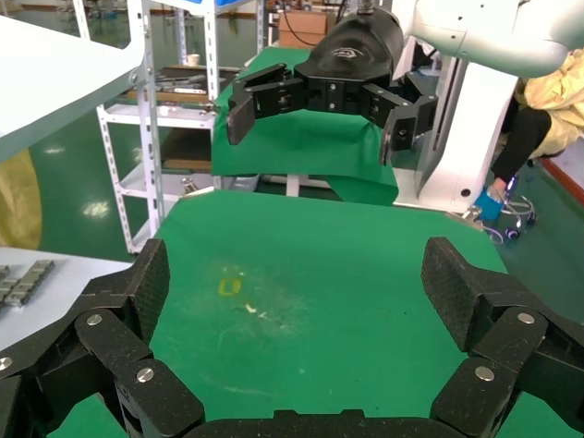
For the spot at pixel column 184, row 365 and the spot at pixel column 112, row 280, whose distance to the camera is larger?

That's the spot at pixel column 184, row 365.

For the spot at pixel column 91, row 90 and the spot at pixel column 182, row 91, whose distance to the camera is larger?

That's the spot at pixel column 182, row 91.

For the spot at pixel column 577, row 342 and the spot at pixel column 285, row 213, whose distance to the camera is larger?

That's the spot at pixel column 285, row 213.

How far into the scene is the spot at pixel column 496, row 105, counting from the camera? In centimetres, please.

170.3 centimeters from the camera.

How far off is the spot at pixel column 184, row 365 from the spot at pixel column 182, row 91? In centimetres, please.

Around 128.7 centimeters, point to point.

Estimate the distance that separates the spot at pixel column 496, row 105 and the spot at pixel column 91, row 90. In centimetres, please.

~167.7 centimeters

